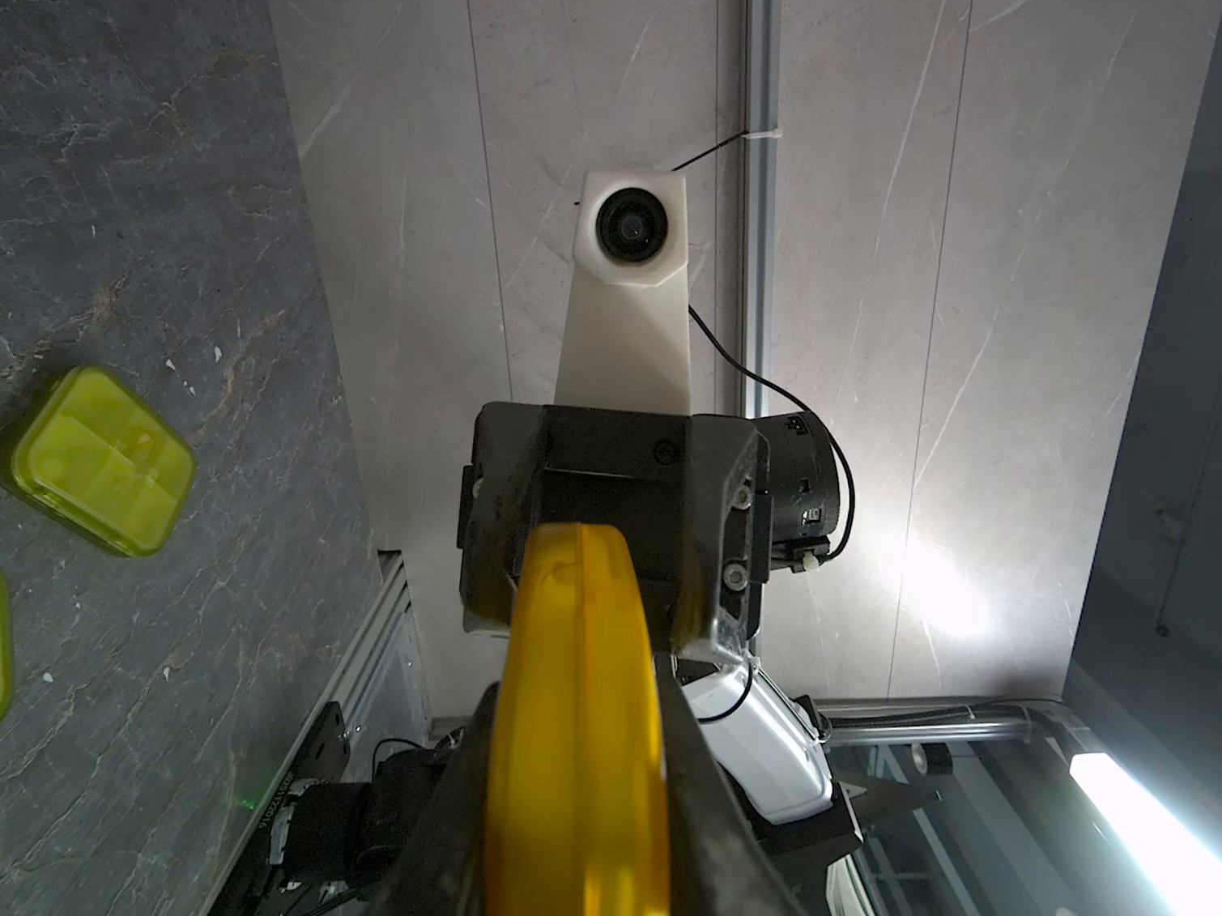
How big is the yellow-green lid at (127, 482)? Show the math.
True size: about 9.0 cm
Opposite edges: (37, 412), (176, 520)
Size in the image = sqrt((176 - 37)^2 + (520 - 412)^2) = 176 px
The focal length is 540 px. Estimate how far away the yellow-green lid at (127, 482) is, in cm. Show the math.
Depth = focal length * true size / size in the image = 540 * 9.0 / 176 = 27.6 cm
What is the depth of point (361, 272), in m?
0.64
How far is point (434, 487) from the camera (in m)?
0.72
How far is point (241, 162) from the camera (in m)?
0.45
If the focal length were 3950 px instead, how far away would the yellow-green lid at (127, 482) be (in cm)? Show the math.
Depth = focal length * true size / size in the image = 3950 * 9.0 / 176 = 202.0 cm
